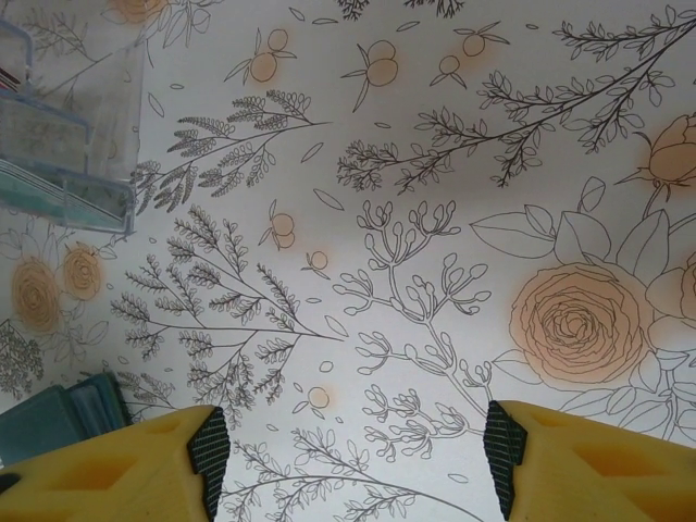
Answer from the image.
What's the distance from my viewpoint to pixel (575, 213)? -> About 12.7 centimeters.
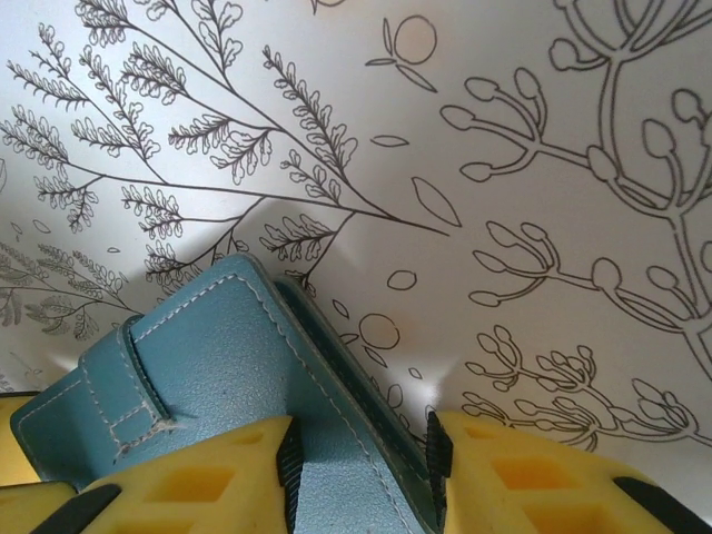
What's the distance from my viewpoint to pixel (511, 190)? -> About 7.0 centimeters.
